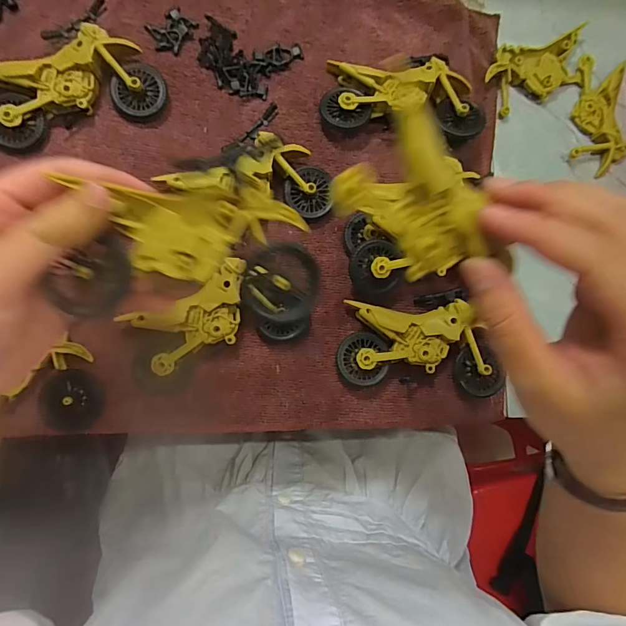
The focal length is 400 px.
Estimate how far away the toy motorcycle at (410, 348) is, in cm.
28.5
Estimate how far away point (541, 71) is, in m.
0.323
